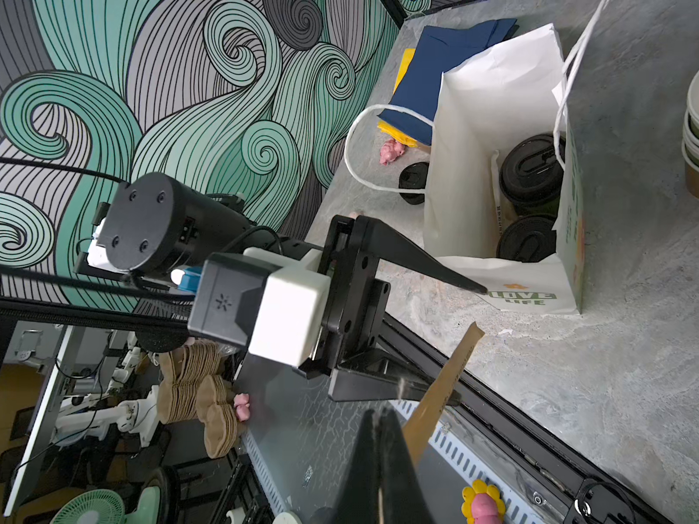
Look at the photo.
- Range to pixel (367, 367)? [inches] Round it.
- Approximately 8 in
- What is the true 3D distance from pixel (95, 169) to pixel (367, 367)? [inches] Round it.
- Approximately 28 in
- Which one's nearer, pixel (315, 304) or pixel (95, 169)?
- Pixel (315, 304)
